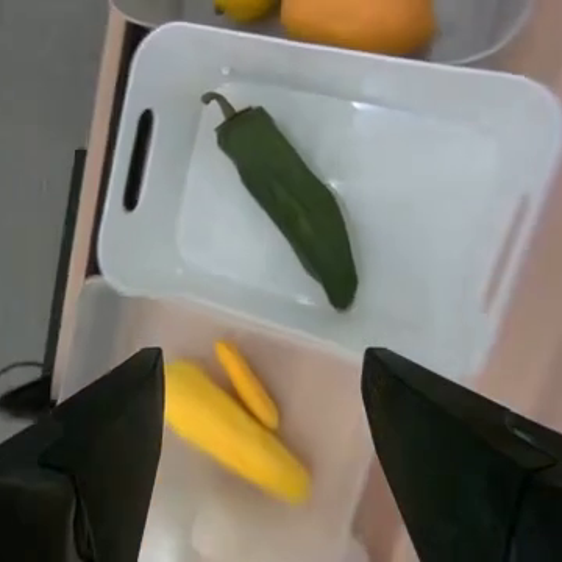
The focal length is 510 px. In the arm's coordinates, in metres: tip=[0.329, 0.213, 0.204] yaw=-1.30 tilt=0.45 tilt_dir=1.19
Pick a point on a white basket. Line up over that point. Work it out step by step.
White basket: at (500, 141)
Where the gripper would land: (358, 294)
Gap right in the image ≈ 0.070 m
Gap up in the image ≈ 0.080 m
Image right, in the arm's axes = (cos(yaw), sin(yaw)) = (cos(-1.30), sin(-1.30)) = (0.267, -0.964)
Image up, in the arm's axes = (-sin(yaw), cos(yaw)) = (0.964, 0.267)
Move = gap right × image right + gap up × image up = 0.070 × (0.267, -0.964) + 0.080 × (0.964, 0.267) = (0.096, -0.046) m
New position = tip + move = (0.329, 0.213) + (0.096, -0.046) = (0.425, 0.167) m
Length of the move = √(0.096² + (-0.046)²) = 0.106 m
Lined up to begin with (within 0.02 m)? 0.106 ≥ 0.02, so no
